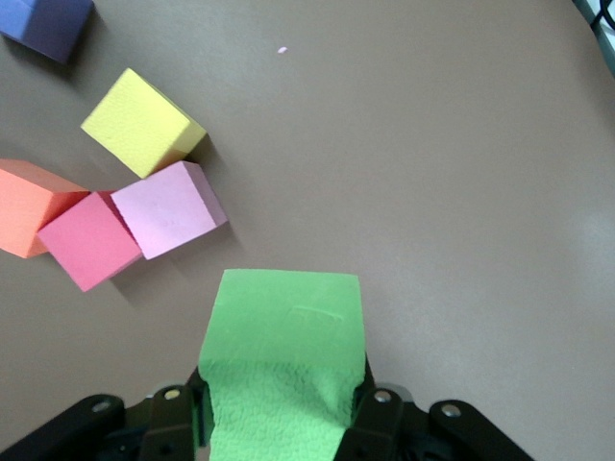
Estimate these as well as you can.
(1) In this image, is the surface at (497, 236) over 0.87 m away from the camera?
Solution: no
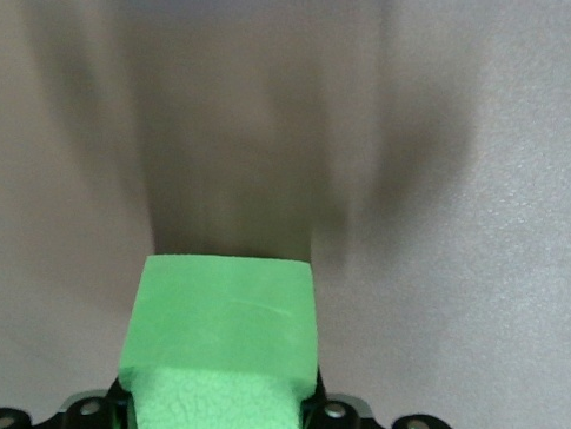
(2) In this image, is the green block located at (220, 380) over 0.2 m away from the camera?
Solution: no
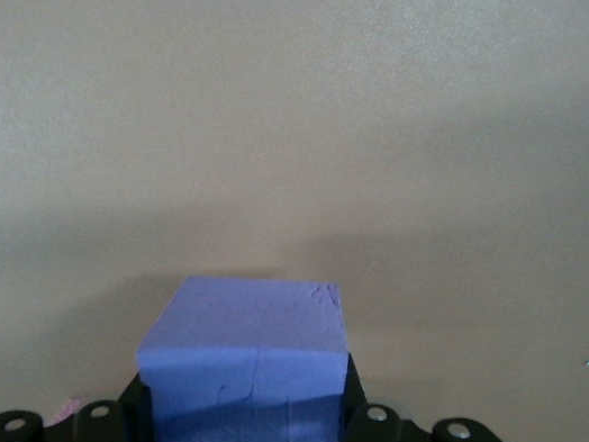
(3) In this image, is the blue block located at (241, 340) over 0.2 m away from the camera?
Solution: no
